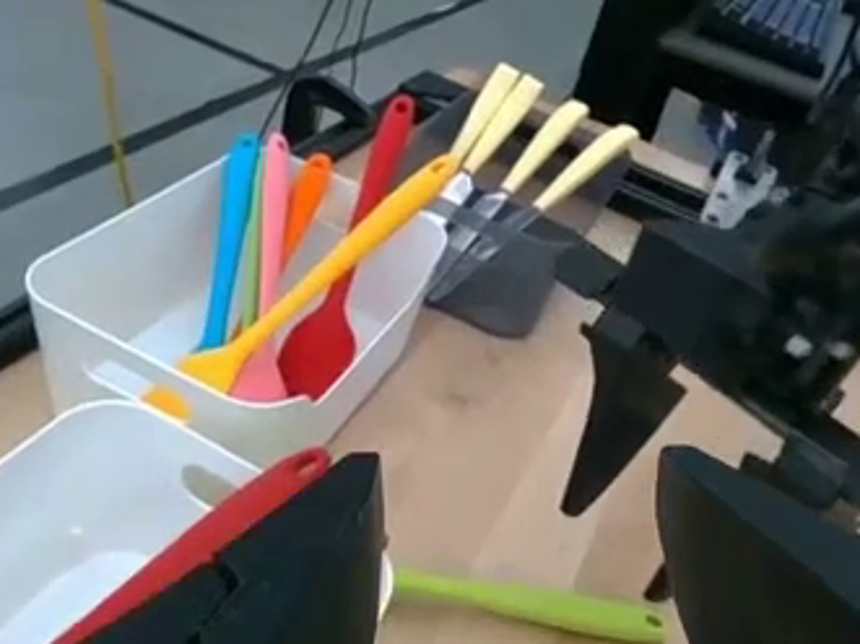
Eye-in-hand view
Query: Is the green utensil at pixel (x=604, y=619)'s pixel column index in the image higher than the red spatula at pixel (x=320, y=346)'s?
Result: yes
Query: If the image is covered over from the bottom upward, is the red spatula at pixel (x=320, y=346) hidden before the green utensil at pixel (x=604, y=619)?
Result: no
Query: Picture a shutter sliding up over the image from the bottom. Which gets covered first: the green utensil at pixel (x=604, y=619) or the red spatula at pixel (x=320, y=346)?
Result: the green utensil
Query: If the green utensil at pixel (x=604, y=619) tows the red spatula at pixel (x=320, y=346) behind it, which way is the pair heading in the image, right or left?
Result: right
